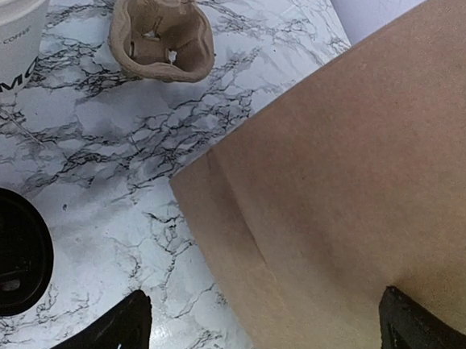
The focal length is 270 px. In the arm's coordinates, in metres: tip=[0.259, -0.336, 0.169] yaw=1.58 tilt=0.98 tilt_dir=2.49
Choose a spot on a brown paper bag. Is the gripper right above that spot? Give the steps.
Brown paper bag: pixel (374, 194)
Spot straight below the gripper: (139, 268)
Offset right in the picture ≈ 0.019 m
Offset up in the picture ≈ 0.040 m
Picture right, in the arm's axes = (cos(yaw), sin(yaw)) = (cos(1.58), sin(1.58)) = (-0.009, 1.000)
Picture up, in the arm's axes = (-sin(yaw), cos(yaw)) = (-1.000, -0.009)
Move = offset right * picture right + offset up * picture up = 0.019 * (-0.009, 1.000) + 0.040 * (-1.000, -0.009) = (-0.040, 0.019) m
Target = tip + move = (0.259, -0.336) + (-0.040, 0.019) = (0.219, -0.317) m
Distance to move = sqrt((-0.040)^2 + 0.019^2) = 0.044 m
Lined up (within 0.02 m)? 0.044 >= 0.02, so no
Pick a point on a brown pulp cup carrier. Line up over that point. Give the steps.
Brown pulp cup carrier: pixel (161, 33)
Spot straight below the gripper: (139, 268)
Offset right in the picture ≈ -0.013 m, after correcting for the viewing angle (in raw pixels, the point is right of the landing spot)
Offset up in the picture ≈ 0.235 m
Picture right, in the arm's axes = (cos(yaw), sin(yaw)) = (cos(1.58), sin(1.58)) = (-0.009, 1.000)
Picture up, in the arm's axes = (-sin(yaw), cos(yaw)) = (-1.000, -0.009)
Move = offset right * picture right + offset up * picture up = -0.013 * (-0.009, 1.000) + 0.235 * (-1.000, -0.009) = (-0.235, -0.015) m
Target = tip + move = (0.259, -0.336) + (-0.235, -0.015) = (0.024, -0.351) m
Distance to move = sqrt((-0.235)^2 + (-0.015)^2) = 0.235 m
Lined up before the move (within 0.02 m)? 0.235 >= 0.02, so no
